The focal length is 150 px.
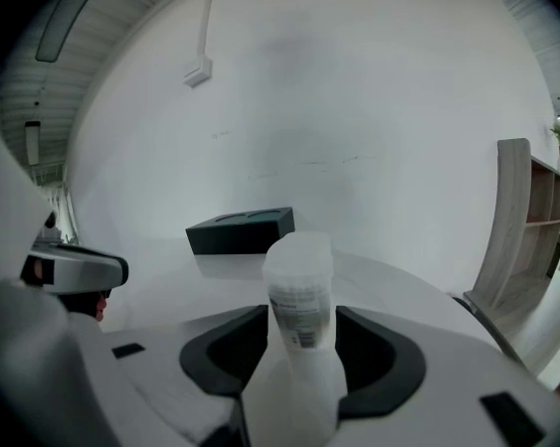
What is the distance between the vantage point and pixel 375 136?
12.08 inches

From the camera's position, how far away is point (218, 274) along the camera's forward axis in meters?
0.257

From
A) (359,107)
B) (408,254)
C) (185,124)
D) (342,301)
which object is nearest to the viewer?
(342,301)

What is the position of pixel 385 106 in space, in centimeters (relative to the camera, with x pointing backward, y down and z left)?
(-27.7, -30.6, -25.9)

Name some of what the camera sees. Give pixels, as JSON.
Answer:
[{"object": "cotton swab container", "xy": [298, 278]}]

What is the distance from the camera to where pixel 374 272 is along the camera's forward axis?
0.625 feet

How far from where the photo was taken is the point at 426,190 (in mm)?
299

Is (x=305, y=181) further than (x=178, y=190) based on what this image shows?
No

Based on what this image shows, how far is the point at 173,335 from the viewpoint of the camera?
0.133 m

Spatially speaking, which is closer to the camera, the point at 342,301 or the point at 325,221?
the point at 342,301

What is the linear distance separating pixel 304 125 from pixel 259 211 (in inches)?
10.19

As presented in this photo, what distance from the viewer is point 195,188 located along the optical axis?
477 mm

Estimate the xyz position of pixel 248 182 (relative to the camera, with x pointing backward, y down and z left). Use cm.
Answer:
(-42.6, -11.8, 9.2)

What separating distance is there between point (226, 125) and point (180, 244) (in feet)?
1.336

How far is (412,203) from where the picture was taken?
1.049 feet

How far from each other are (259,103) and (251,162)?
0.548 feet

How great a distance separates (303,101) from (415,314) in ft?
1.564

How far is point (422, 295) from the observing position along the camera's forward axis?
0.402ft
